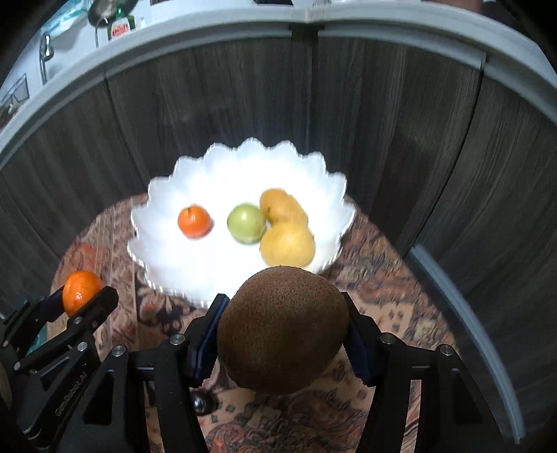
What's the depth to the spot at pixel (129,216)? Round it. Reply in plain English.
The spot at pixel (129,216) appears at a camera distance of 0.33 m.
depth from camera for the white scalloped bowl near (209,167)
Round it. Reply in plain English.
The white scalloped bowl near (209,167) sits 0.33 m from the camera.
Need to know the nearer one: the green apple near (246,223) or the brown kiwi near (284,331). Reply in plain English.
Between the green apple near (246,223) and the brown kiwi near (284,331), the one that comes first in depth is the brown kiwi.
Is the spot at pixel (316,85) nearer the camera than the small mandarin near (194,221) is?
Nope
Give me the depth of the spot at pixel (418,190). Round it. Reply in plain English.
Judging by eye, the spot at pixel (418,190) is 0.28 m from the camera.
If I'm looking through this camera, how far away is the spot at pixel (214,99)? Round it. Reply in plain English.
The spot at pixel (214,99) sits 0.37 m from the camera.
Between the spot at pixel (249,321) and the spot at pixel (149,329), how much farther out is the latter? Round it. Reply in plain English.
The camera's distance to the spot at pixel (149,329) is greater than its distance to the spot at pixel (249,321) by 0.13 m.
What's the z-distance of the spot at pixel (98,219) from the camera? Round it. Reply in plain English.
The camera is separated from the spot at pixel (98,219) by 0.33 m.
